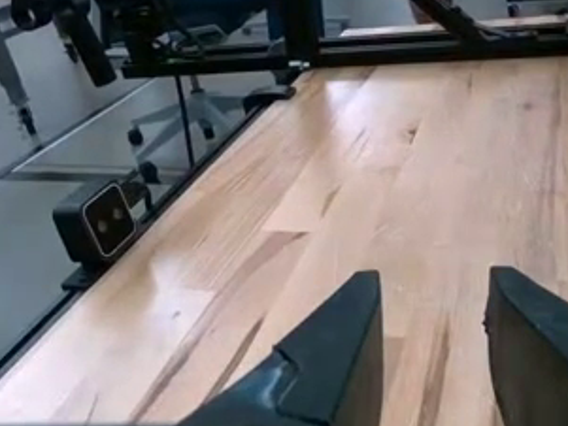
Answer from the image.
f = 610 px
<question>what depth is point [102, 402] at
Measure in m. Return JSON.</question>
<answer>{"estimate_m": 0.329}</answer>
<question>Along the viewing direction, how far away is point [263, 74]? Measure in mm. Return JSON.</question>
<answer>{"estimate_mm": 813}</answer>
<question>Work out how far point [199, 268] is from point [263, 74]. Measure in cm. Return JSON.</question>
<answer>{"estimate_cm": 46.3}</answer>
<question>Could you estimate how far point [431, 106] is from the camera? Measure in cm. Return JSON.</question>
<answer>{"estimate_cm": 53.9}</answer>
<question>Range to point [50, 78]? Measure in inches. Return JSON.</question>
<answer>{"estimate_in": 127.9}</answer>
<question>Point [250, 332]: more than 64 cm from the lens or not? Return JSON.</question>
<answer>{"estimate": false}</answer>
